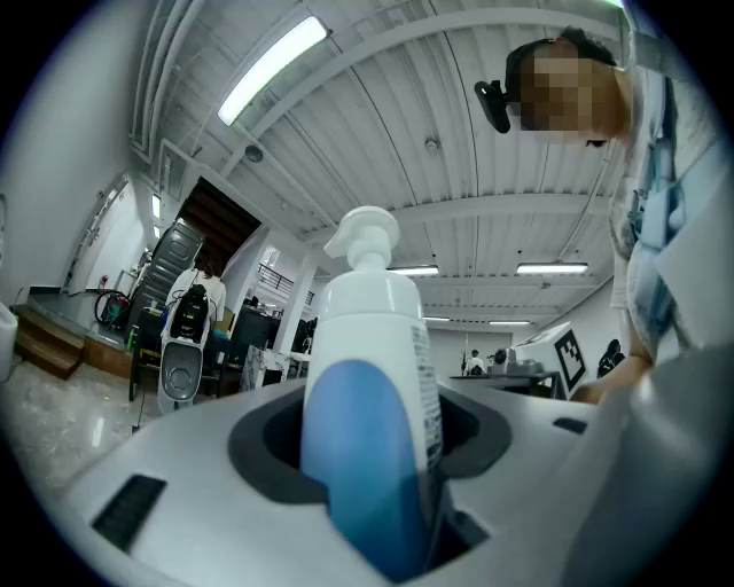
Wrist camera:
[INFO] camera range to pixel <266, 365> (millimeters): 1955
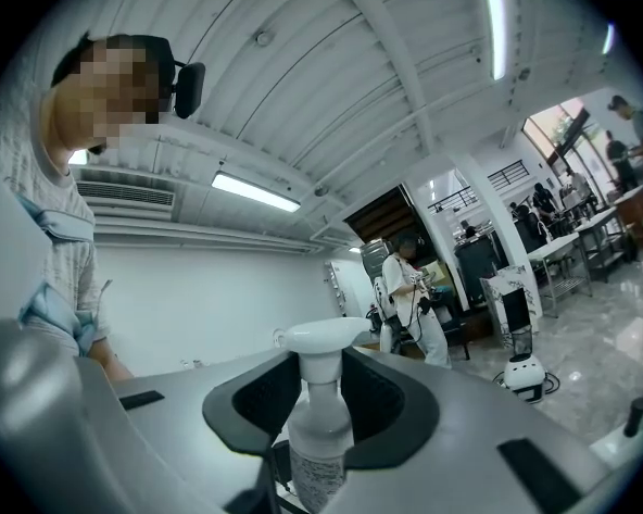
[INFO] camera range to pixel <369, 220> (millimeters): 3401
